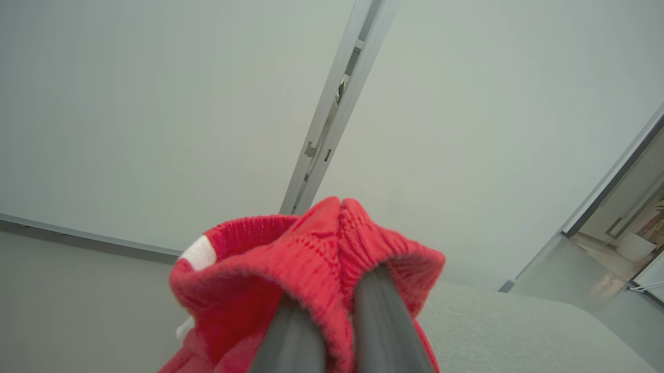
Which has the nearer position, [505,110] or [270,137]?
[270,137]

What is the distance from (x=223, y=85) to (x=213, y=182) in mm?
234

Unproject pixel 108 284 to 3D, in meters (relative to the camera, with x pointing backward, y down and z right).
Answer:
(-0.622, 0.249, -0.562)

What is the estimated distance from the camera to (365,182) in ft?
2.33

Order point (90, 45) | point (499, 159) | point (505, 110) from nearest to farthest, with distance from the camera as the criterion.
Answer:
point (90, 45) → point (505, 110) → point (499, 159)

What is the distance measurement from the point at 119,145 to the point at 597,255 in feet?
16.54

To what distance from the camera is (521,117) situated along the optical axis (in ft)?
2.27

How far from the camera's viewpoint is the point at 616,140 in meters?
0.79

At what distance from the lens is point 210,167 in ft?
2.02

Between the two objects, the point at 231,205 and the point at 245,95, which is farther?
the point at 231,205

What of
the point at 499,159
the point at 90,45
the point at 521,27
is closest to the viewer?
the point at 90,45

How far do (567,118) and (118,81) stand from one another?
114.2cm

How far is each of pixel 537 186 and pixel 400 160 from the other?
0.51 metres

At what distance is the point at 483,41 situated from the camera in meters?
0.58

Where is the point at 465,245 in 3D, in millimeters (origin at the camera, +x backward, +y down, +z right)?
(-892, 212, 470)

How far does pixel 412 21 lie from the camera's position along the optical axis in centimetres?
54.2

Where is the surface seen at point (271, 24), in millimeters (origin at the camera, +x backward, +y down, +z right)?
(-503, -324, -121)

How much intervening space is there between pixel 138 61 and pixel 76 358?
0.60 meters

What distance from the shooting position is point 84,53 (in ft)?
1.54

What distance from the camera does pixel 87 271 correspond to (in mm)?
624

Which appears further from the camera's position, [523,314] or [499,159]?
[499,159]

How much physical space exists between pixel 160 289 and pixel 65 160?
1.257 ft

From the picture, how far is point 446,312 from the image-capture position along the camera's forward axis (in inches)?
19.02
